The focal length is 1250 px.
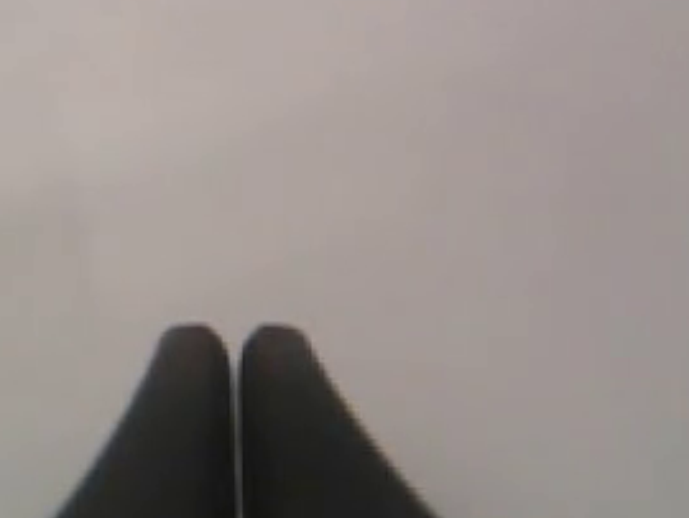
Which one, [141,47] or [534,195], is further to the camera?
[141,47]

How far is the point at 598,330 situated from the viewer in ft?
1.114

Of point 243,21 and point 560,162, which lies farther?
point 243,21

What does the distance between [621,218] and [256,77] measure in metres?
0.138

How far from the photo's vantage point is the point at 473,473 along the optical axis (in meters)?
0.312

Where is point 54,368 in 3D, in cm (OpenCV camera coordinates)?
(-8.1, 3.1, 34.9)

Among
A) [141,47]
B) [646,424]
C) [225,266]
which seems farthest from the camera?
[141,47]

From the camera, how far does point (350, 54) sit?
1.447ft

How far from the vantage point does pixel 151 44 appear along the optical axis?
1.514ft

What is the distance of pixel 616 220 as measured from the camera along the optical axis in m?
0.368

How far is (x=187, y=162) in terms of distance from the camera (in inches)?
16.06

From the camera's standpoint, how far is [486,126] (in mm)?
405

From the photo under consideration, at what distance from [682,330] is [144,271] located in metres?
0.149

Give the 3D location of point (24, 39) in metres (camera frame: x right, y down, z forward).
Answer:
(-0.124, -0.085, 0.475)

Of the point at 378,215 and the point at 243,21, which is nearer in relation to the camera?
the point at 378,215

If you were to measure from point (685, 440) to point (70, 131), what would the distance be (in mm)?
225

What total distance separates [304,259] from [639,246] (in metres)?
0.092

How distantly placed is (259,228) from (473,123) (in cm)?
7.9

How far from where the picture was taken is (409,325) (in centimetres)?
34.8

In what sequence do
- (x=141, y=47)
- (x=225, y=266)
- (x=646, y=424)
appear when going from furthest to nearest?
(x=141, y=47), (x=225, y=266), (x=646, y=424)

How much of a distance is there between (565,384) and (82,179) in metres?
0.171

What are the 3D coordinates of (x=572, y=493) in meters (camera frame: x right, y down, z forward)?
(0.051, 0.053, 0.305)

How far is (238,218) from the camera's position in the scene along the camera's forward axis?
0.386 m
